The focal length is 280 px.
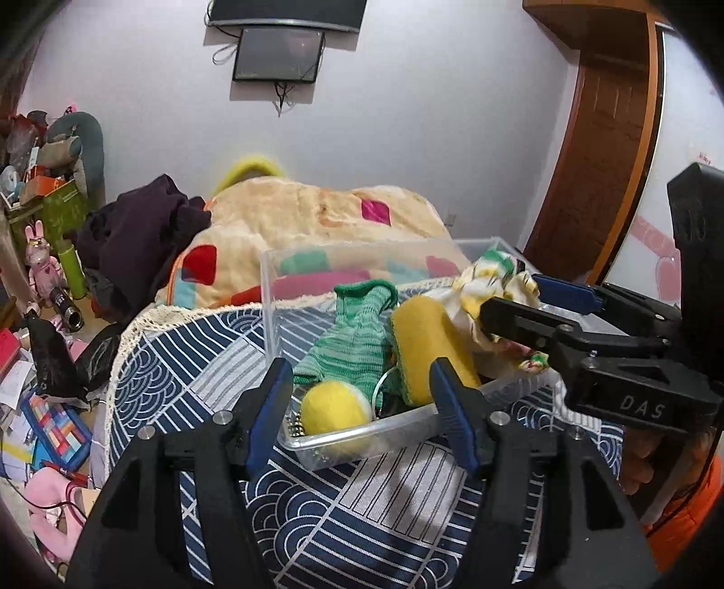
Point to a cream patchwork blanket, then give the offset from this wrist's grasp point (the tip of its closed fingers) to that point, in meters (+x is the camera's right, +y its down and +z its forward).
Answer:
[316, 217], offset (-0.110, -0.215, 0.515)

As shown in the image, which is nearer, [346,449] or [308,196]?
[346,449]

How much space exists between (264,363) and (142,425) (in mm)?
124

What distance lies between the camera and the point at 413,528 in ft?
0.428

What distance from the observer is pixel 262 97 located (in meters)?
1.041

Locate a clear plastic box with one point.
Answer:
[409,418]

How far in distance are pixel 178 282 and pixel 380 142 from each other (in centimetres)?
131.3

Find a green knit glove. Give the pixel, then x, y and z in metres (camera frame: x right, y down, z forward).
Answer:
[350, 341], at (-0.008, 0.035, 0.196)

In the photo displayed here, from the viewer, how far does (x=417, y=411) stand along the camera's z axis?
12.6 centimetres

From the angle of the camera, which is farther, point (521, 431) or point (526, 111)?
point (526, 111)

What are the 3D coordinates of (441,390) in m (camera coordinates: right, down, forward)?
(0.031, 0.038, 0.101)

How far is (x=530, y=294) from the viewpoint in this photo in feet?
0.516

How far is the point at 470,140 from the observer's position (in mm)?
1498

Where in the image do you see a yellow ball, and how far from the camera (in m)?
[335,410], 0.146 m

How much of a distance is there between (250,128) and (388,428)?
1448 mm

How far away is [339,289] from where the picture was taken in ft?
0.810

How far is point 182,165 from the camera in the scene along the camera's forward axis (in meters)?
1.098

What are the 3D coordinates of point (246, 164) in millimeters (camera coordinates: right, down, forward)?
(-585, -648, 1213)

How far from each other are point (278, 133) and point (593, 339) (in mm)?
1468

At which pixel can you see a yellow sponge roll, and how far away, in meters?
[428,344], 0.147 meters

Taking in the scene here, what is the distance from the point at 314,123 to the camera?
1212 millimetres

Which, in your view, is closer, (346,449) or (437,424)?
(346,449)

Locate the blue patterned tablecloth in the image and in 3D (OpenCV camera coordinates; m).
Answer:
(190,367), at (-0.151, 0.065, 0.204)
